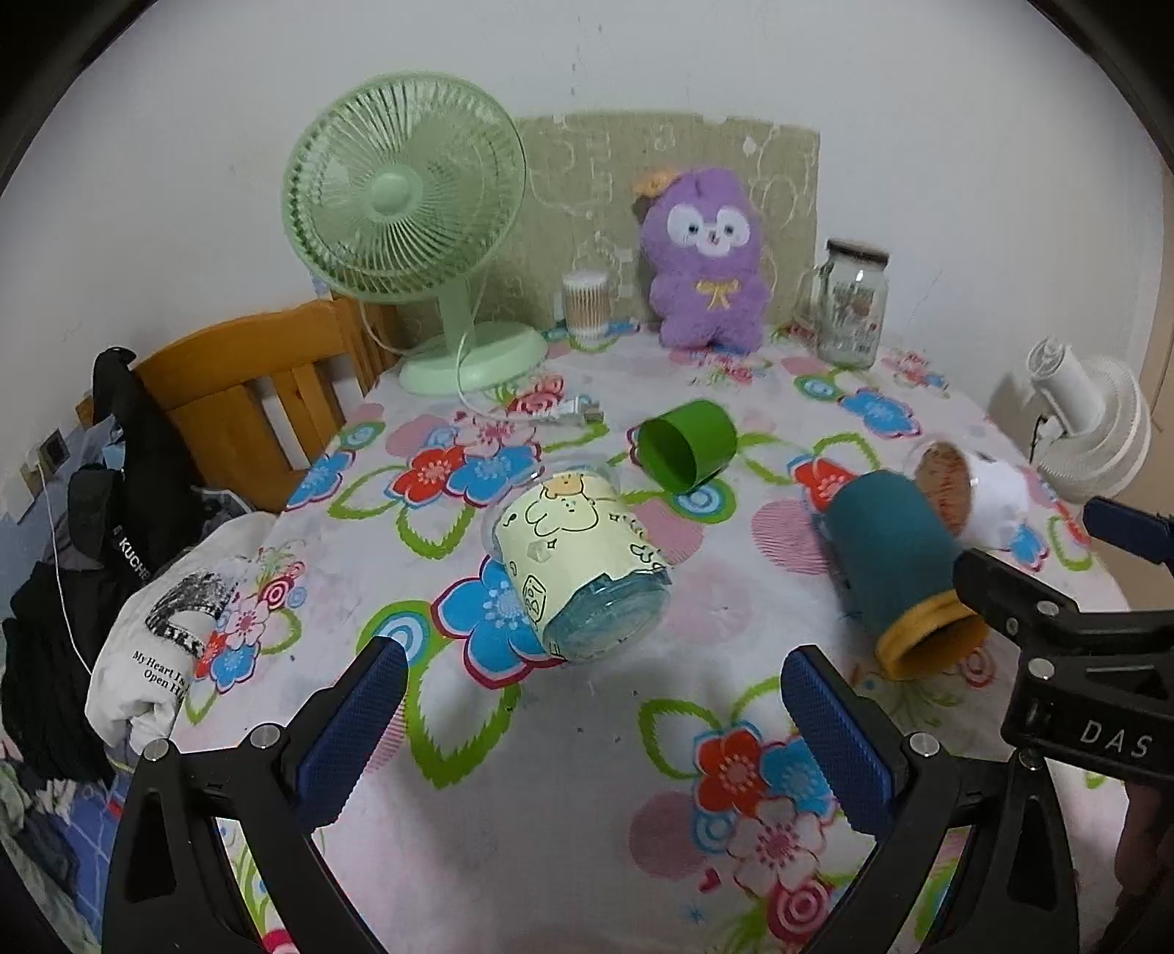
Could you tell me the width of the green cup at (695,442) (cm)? Approximately 6.8 cm
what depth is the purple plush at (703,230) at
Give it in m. Approximately 0.401 m
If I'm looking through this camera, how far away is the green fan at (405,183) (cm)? Approximately 25.8 cm
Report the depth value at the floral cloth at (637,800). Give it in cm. Approximately 15.6 cm
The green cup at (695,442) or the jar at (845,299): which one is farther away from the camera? The jar
